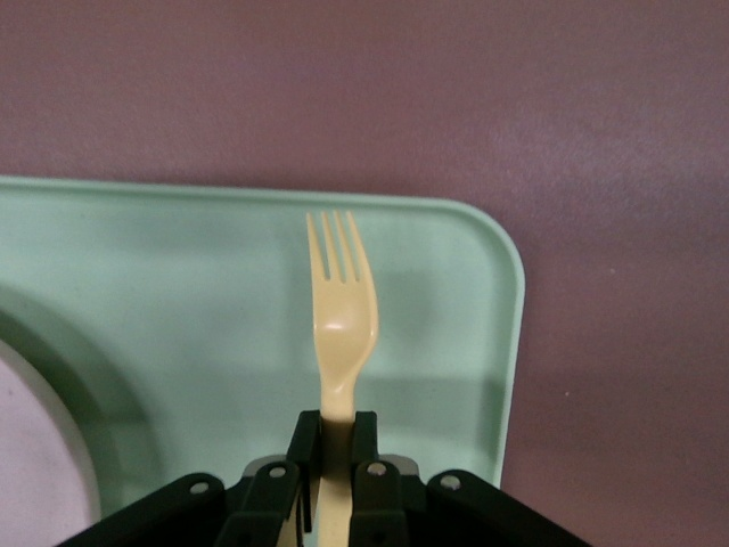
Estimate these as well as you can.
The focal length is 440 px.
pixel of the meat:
meat not visible
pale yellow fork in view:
yes
